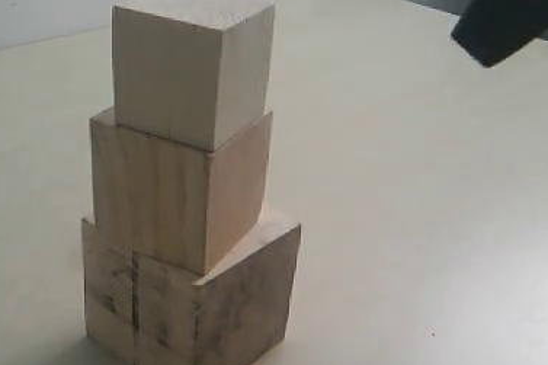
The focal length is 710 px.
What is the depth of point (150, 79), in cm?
28.2
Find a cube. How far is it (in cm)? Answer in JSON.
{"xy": [191, 48], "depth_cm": 26.8}
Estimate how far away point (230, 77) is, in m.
0.28
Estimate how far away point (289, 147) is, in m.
0.61
